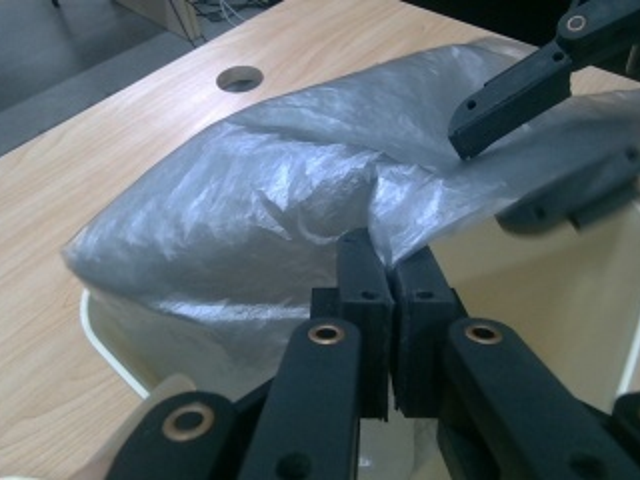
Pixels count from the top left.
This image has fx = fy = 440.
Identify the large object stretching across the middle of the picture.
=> It is a translucent, silvery plastic bag.
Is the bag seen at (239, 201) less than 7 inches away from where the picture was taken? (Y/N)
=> Y.
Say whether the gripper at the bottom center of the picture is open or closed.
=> Closed, pinching the plastic
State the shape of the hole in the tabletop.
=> Round
